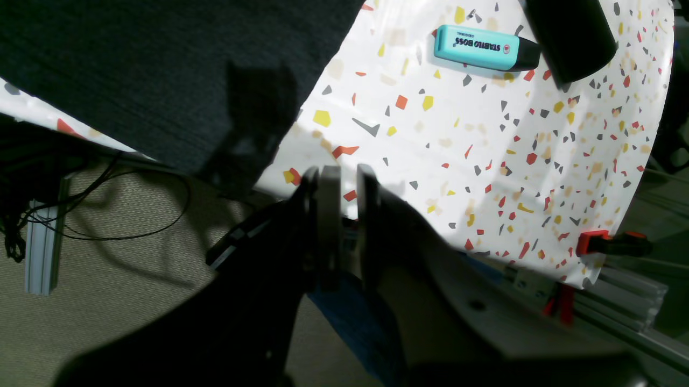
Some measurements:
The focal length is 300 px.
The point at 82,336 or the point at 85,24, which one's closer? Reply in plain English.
The nearer one is the point at 85,24.
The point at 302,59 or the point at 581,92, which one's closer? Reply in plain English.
The nearer one is the point at 302,59.
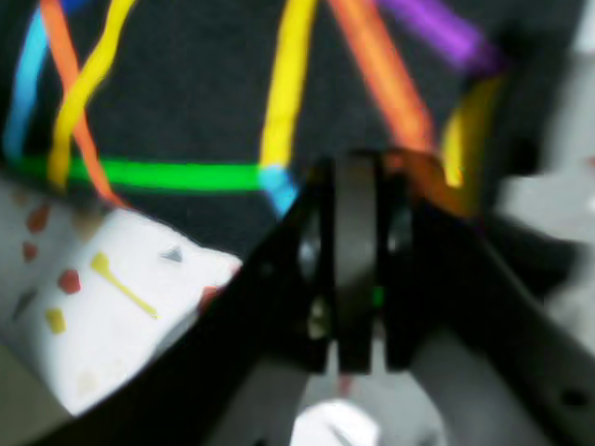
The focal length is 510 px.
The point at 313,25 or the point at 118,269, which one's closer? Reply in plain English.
The nearer one is the point at 313,25.
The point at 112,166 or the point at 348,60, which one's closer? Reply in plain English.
The nearer one is the point at 348,60.
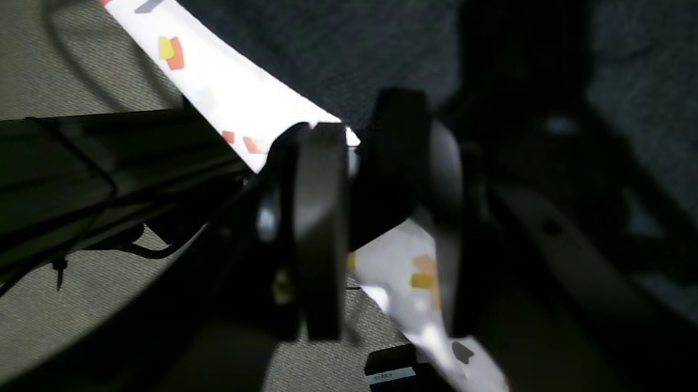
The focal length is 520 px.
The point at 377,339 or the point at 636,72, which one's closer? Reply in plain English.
The nearer one is the point at 636,72.
